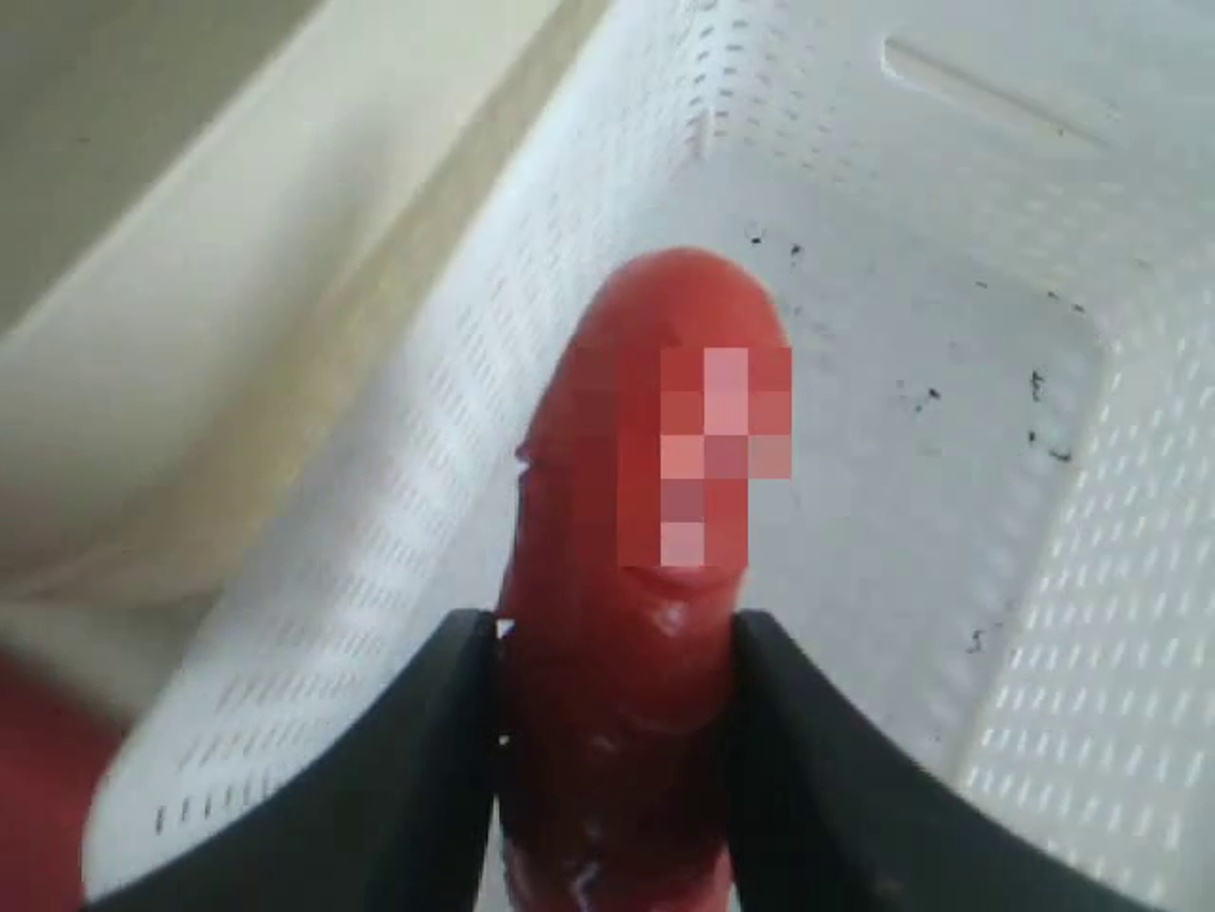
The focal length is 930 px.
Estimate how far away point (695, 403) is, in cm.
9.4
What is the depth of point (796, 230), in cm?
24.7
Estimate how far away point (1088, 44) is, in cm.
17.6
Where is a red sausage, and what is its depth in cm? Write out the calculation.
Location: (617, 683)
Opposite edges: (509, 569), (738, 594)
Size in pixels = √((738 − 509)² + (594 − 569)²) = 230 px
Physical size ≈ 2.5 cm
Depth = focal length × physical size ÷ size in pixels = 930 × 2.5 ÷ 230 = 10.1 cm
